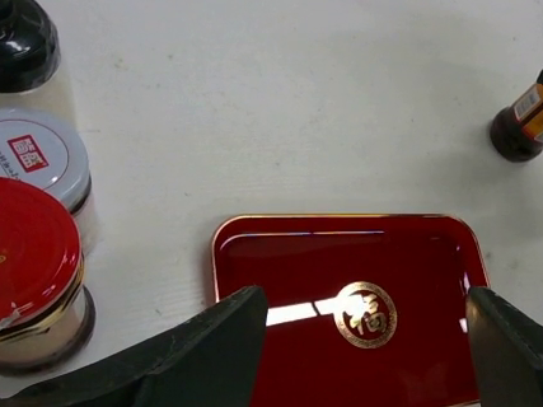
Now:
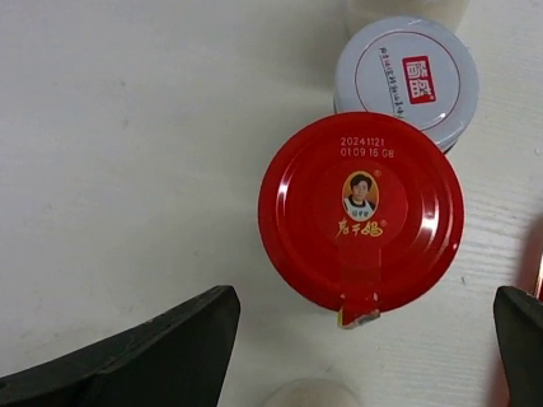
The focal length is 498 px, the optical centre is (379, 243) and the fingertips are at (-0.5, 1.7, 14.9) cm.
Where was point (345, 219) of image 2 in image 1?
out of view
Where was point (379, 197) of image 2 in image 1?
out of view
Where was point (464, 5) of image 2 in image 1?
[68, 95]
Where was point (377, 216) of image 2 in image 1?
out of view
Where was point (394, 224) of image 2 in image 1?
[15, 252]
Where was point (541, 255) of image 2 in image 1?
[212, 270]
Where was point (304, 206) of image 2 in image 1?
out of view
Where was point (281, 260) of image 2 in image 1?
out of view
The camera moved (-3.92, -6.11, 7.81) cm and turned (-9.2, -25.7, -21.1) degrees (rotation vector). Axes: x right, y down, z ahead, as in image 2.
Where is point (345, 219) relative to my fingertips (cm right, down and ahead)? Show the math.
In image 1: out of view, so can't triangulate
Depth by eye: about 15.4 cm
Right of the camera = (x - centre x) * depth / focal length = (345 - 379) * 15.4 / 498 = -1.1 cm
Down from the camera = (y - centre y) * depth / focal length = (219 - 243) * 15.4 / 498 = -0.7 cm
Offset = (right, down, depth) - fingertips = (-1.1, -0.7, 15.4) - (-0.5, 1.7, 14.9) = (-0.6, -2.4, 0.5) cm
Would the fingertips close on that exact spot? no
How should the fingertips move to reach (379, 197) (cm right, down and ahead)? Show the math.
In image 1: out of view, so can't triangulate
Depth by eye: about 15.6 cm
Right of the camera = (x - centre x) * depth / focal length = (379 - 379) * 15.6 / 498 = 0.0 cm
Down from the camera = (y - centre y) * depth / focal length = (197 - 243) * 15.6 / 498 = -1.4 cm
Offset = (right, down, depth) - fingertips = (0.0, -1.4, 15.6) - (-0.5, 1.7, 14.9) = (0.5, -3.1, 0.7) cm
Would the fingertips close on that exact spot? no
